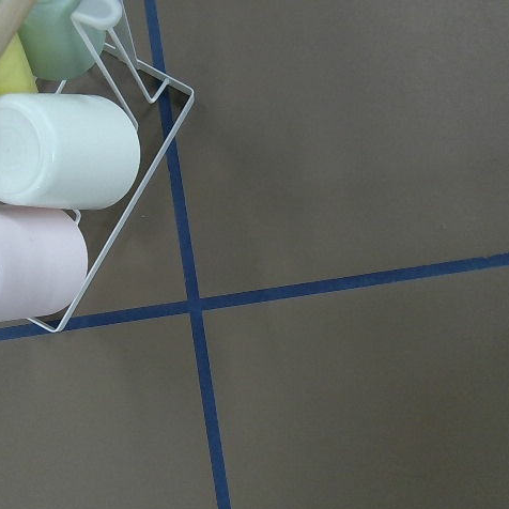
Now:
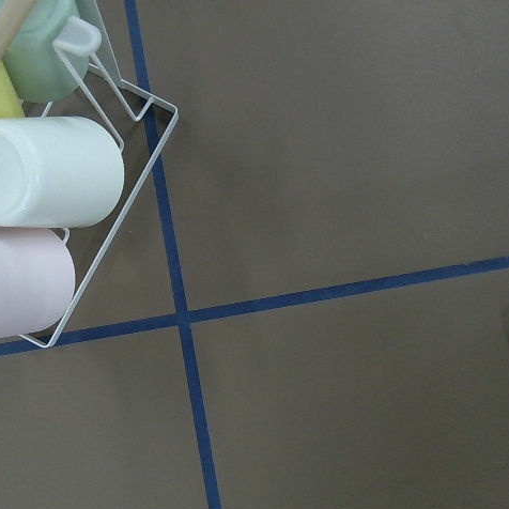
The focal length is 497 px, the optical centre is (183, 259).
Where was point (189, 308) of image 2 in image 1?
[201, 295]
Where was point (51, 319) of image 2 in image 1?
[61, 302]
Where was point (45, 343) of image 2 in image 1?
[54, 328]
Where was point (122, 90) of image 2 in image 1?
[138, 70]
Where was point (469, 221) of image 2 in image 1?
[491, 214]
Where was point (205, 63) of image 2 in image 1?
[223, 45]
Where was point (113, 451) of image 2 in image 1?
[121, 439]
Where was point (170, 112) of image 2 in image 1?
[186, 95]
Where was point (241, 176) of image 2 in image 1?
[257, 162]
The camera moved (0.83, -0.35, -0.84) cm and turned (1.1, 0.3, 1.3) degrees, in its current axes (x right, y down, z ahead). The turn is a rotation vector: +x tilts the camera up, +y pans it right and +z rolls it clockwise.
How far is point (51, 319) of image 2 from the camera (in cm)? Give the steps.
Same point in image 1: (61, 302)
Lens distortion: small
With the camera's turn undone = (61, 302) rotated by (-1.1, -0.3, -1.3) degrees = (59, 314)
Shift in x = 59 - 51 = 8 px, too small to triangulate
Depth ~ 31.6 cm
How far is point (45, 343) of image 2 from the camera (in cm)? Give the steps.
Same point in image 1: (54, 328)
Lens distortion: small
With the camera's turn undone = (54, 328) rotated by (-1.1, -0.3, -1.3) degrees = (53, 341)
Shift in x = 53 - 45 = 8 px, too small to triangulate
Depth ~ 41.0 cm
